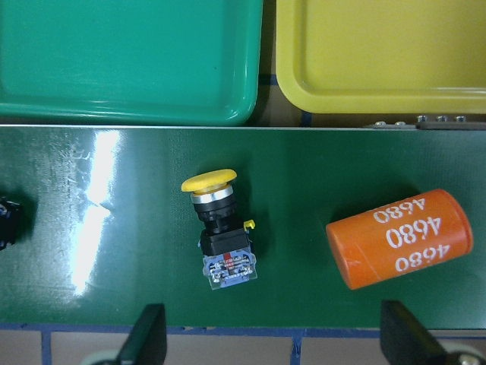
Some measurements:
Starting above the yellow-capped button seen at x=209, y=182, does the gripper need to move left in the image to reach the orange cylinder seen at x=405, y=236? Answer: no
After mirroring the image left-to-right, would the yellow-capped button seen at x=209, y=182 sit to the right or left of the orange cylinder seen at x=405, y=236? Answer: right
